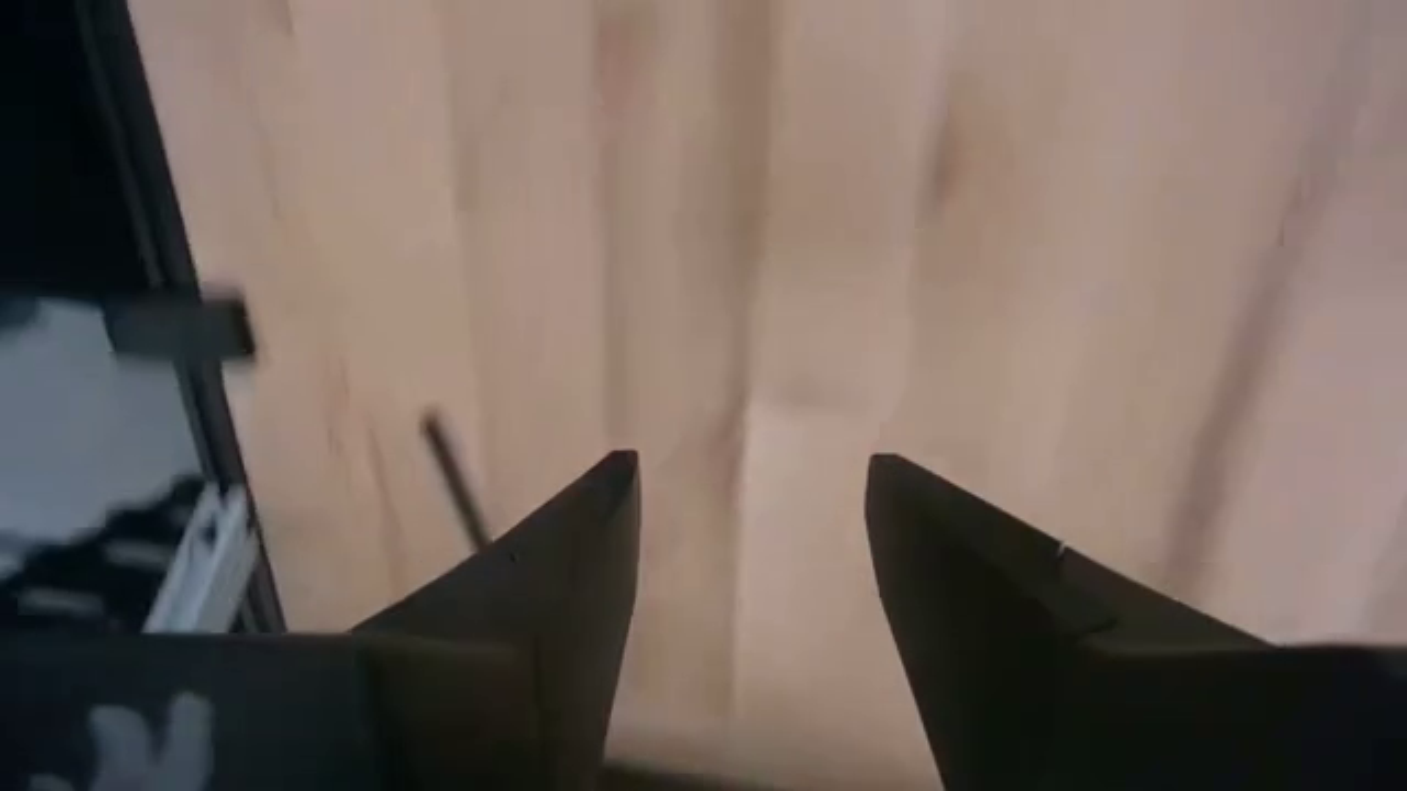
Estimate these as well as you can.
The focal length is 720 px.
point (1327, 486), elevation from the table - 0 cm
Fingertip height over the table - 11 cm
